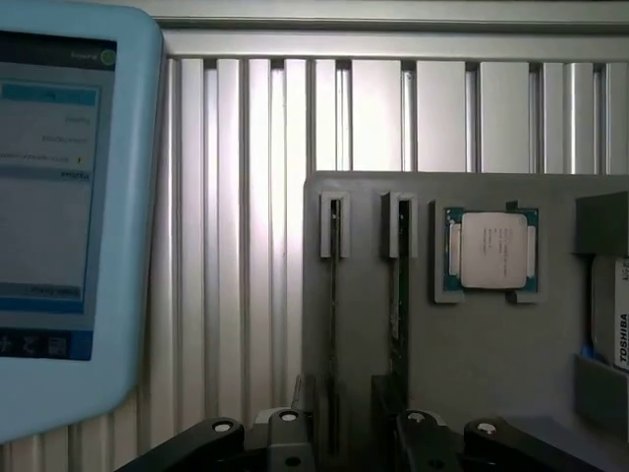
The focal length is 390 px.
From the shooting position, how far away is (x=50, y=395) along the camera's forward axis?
0.190 meters

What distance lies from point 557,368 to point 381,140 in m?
0.172

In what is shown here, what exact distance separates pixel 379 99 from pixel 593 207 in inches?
5.36

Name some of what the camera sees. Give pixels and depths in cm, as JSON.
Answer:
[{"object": "ram", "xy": [334, 325], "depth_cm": 22.1}, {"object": "tray", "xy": [472, 374], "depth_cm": 22.7}]

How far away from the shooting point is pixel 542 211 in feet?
0.720

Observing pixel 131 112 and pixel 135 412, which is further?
pixel 135 412

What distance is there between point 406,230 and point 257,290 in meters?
0.094

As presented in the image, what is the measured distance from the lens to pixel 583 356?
22.5 centimetres

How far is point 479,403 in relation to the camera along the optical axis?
227 millimetres

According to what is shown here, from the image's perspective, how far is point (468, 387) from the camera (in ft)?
0.745

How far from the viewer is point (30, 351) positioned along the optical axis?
0.632 feet

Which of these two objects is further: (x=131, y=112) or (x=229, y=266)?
(x=229, y=266)

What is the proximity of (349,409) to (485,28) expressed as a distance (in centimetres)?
24.8

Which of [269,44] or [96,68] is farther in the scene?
[269,44]

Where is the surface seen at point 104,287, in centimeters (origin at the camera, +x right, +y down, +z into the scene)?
(-10.6, 2.4, 19.5)

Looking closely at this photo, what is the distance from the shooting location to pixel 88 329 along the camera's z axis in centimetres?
19.5

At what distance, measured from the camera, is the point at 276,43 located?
0.768 feet

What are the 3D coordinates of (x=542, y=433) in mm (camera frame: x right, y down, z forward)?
(135, 114, 227)
